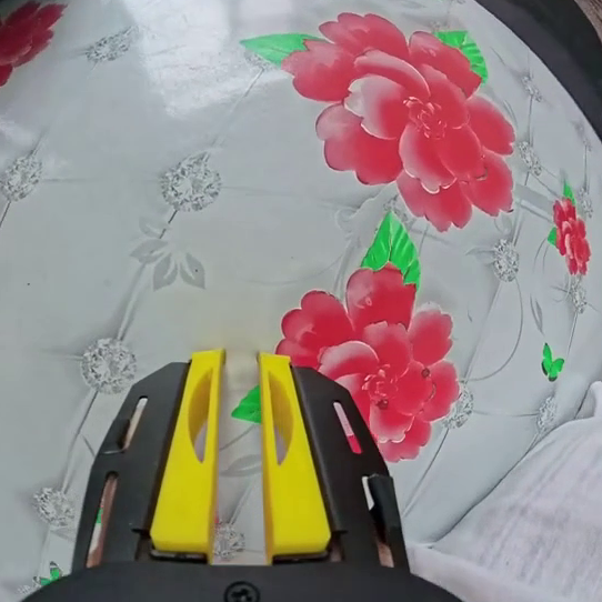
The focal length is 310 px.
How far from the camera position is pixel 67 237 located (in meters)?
0.158

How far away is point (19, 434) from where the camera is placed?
5.50 inches

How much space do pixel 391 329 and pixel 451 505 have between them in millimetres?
165

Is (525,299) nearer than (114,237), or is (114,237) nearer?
(114,237)

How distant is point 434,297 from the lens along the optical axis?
0.698 feet

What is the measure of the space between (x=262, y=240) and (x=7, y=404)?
0.203 meters

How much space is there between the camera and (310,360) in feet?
0.619

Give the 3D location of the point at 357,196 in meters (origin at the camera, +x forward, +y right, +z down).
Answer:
(0.202, 0.038, -0.069)

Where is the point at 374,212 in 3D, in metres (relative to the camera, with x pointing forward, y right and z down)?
(0.205, 0.049, -0.059)

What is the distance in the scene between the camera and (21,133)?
14.9 centimetres

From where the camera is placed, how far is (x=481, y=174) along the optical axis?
0.230 m

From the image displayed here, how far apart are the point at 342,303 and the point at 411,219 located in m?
0.079

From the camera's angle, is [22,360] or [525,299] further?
[525,299]

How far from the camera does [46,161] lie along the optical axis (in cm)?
15.5

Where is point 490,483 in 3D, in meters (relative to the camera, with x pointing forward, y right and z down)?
(0.223, 0.177, 0.151)

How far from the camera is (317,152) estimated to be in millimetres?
197

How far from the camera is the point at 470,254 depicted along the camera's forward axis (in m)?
0.222

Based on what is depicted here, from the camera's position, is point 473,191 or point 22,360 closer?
point 22,360

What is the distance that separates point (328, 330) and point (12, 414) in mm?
220

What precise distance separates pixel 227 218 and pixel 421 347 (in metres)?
0.152

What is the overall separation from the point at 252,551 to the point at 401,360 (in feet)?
0.552
